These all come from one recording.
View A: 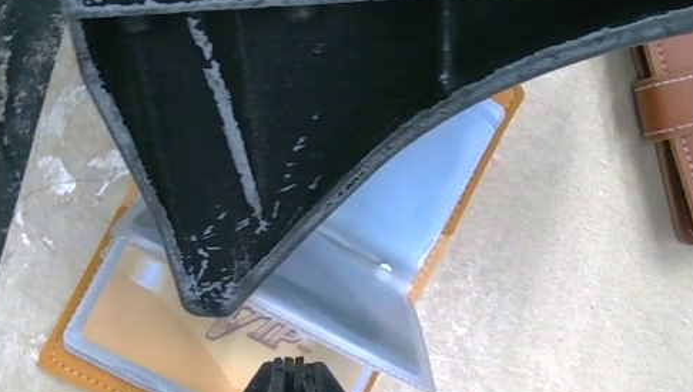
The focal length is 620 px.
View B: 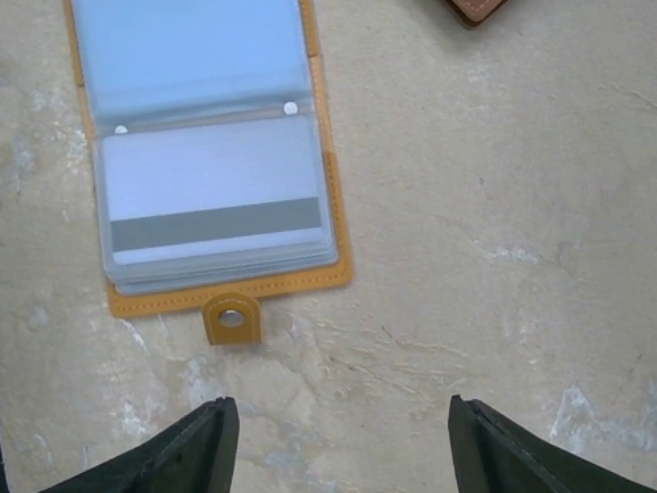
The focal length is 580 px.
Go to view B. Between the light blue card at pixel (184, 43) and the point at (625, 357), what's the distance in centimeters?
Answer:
around 24.0cm
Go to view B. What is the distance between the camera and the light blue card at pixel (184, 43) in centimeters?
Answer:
around 25.1cm
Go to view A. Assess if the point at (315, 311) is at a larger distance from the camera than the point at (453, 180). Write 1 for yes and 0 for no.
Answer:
0
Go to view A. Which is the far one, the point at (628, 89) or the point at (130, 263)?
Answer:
the point at (628, 89)
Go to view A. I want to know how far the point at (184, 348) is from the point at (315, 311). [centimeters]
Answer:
around 6.4cm
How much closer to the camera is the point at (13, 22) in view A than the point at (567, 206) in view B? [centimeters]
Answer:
4.9cm
